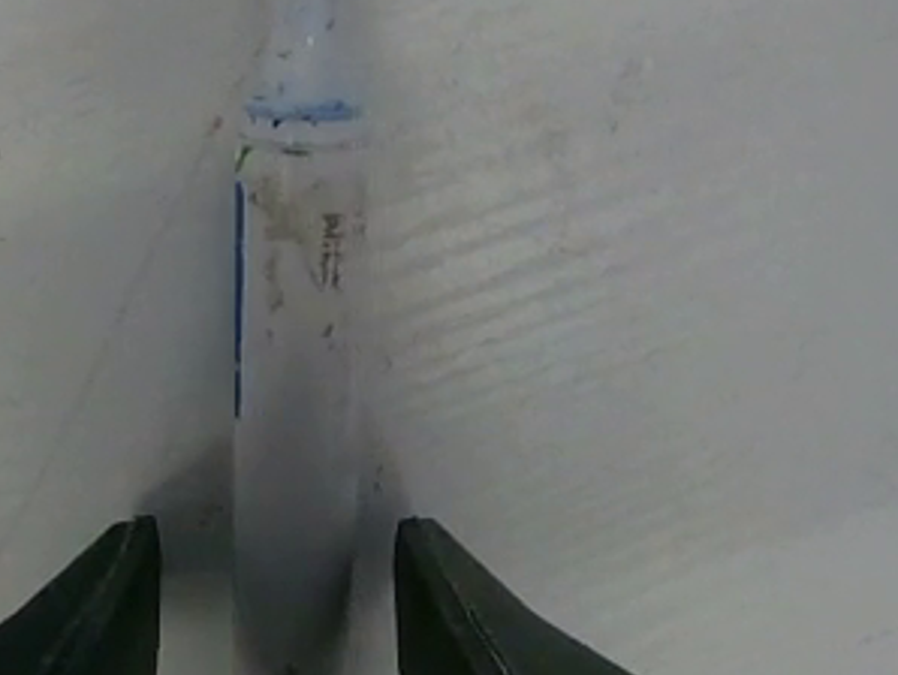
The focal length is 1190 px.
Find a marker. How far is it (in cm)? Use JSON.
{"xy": [302, 140], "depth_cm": 12.5}
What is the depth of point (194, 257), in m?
0.140
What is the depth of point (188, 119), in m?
0.135
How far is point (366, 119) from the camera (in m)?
0.135
